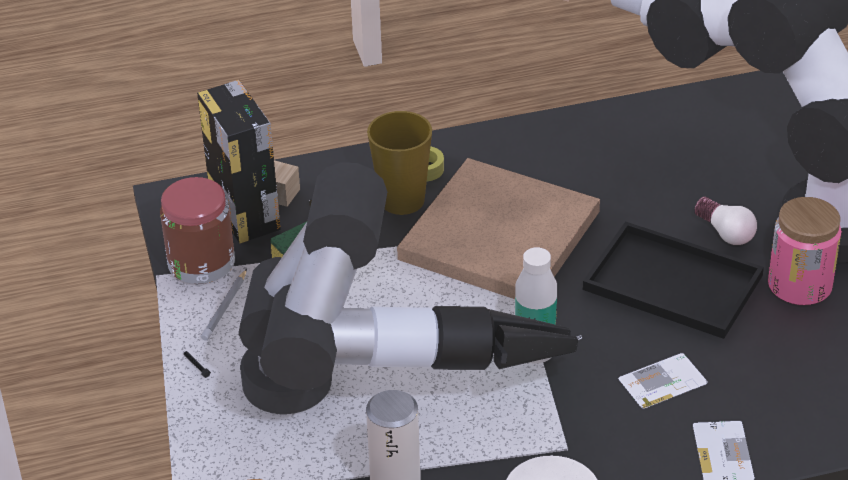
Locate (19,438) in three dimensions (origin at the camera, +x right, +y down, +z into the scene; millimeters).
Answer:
(-687, 337, 3294)

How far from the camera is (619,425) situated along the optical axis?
2.127 m

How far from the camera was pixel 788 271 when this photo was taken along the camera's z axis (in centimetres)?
223.0

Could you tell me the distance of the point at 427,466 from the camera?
2085 mm

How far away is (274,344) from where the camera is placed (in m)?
1.972

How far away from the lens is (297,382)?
78.97 inches

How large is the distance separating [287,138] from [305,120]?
6.7 centimetres

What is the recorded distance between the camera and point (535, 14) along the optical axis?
165.12 inches

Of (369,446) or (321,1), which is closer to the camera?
(369,446)

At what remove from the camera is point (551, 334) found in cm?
206.1

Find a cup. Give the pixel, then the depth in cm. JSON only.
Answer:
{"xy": [401, 158], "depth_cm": 232.6}

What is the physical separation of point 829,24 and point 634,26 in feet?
6.403

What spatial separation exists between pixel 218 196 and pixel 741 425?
0.655 metres

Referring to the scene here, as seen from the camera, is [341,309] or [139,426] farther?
[139,426]

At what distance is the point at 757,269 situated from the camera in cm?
228.9

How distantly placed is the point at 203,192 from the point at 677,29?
24.12 inches

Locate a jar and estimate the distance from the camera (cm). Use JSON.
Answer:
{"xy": [805, 251], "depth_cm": 220.1}

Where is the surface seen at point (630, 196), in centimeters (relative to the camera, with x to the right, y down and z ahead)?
(25.7, -5.4, 241.6)

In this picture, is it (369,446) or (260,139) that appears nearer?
(369,446)
